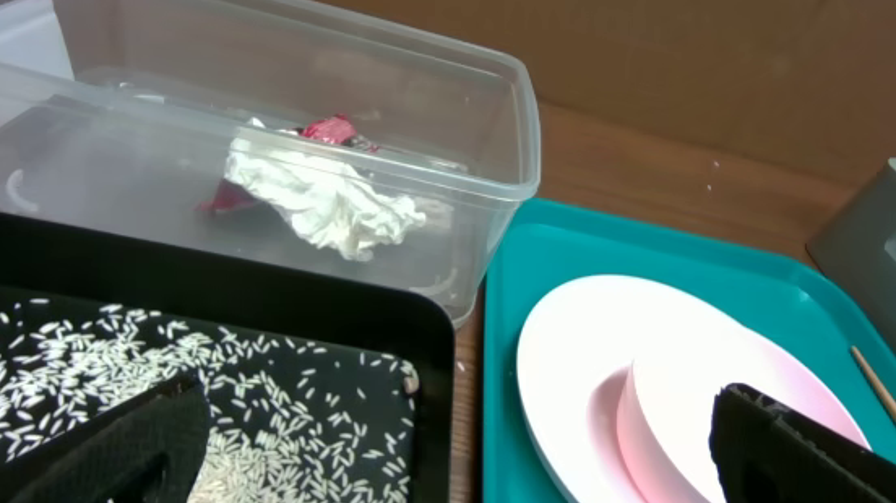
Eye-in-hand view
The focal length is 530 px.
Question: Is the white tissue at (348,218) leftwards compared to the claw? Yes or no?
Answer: Yes

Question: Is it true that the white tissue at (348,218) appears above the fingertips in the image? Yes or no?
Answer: Yes.

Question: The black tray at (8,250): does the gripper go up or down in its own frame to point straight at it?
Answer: To aim directly at the black tray at (8,250), the end effector must shift, in its own frame, down.

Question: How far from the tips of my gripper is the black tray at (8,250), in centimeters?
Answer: The black tray at (8,250) is 26.4 cm away.

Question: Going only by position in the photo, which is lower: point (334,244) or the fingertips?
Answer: The fingertips are lower in the photo.

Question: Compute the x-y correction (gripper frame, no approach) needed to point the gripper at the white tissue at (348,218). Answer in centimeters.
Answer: Shift 5.8 cm to the left and 4.7 cm down.

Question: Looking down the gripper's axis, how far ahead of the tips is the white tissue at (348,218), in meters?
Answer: I'd say 0.173 m.

